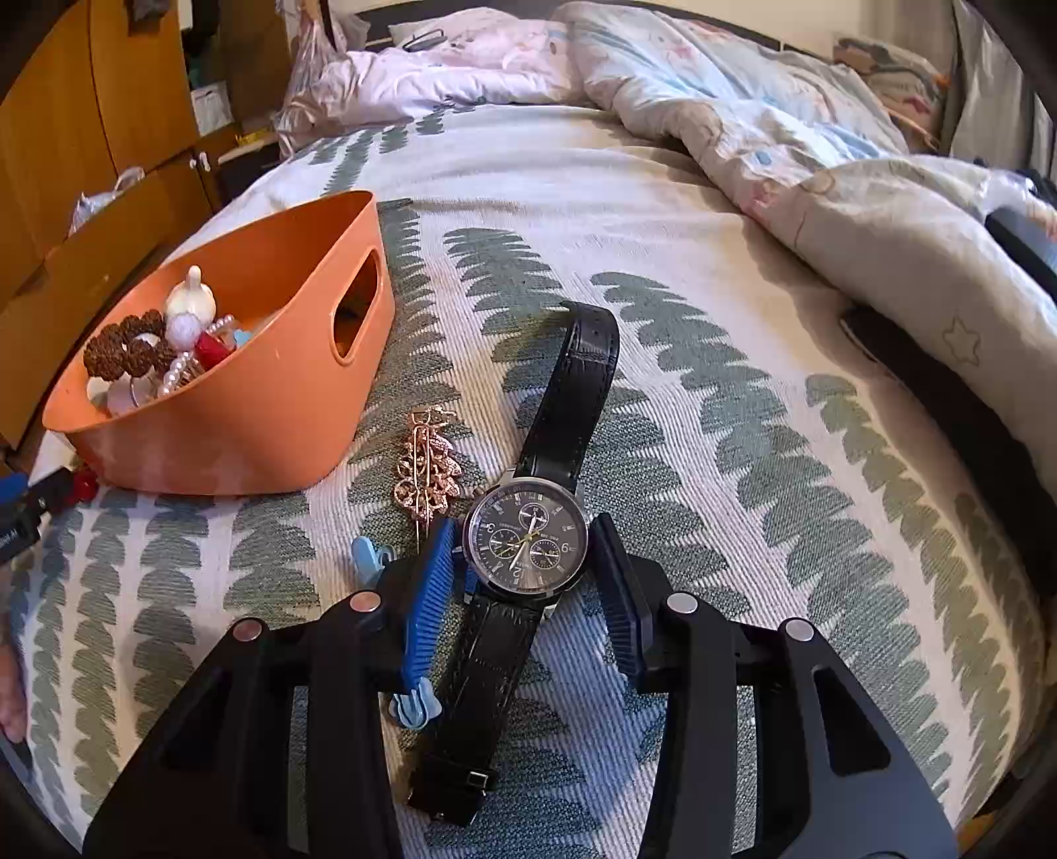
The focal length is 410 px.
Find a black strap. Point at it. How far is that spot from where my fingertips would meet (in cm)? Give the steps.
Where the fingertips would meet: pixel (524, 537), depth ≈ 12.9 cm
Black strap: pixel (578, 389), depth ≈ 12.9 cm
Forward = object depth − fingertip depth = 12.9 − 12.9 = 0.0 cm
Right of the fingertips ≈ 1.7 cm
Down from the fingertips ≈ -4.8 cm
Total distance = √(forward² + right² + down²) = √(0.0² + 1.7² + (-4.8)²) = 5.1 cm
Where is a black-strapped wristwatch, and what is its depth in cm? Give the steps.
Location: (526, 532)
Edge pixels: (463, 552), (579, 576)
Size in pixels = √((579 − 463)² + (576 − 552)²) = 118 px
Real size ≈ 3.2 cm
Depth = focal length × real size / size in pixels = 410 × 3.2 / 118 = 11.1 cm
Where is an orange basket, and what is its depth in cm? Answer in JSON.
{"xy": [273, 415], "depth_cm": 10.7}
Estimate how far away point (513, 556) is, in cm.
10.9
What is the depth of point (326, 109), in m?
0.625
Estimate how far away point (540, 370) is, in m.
0.155
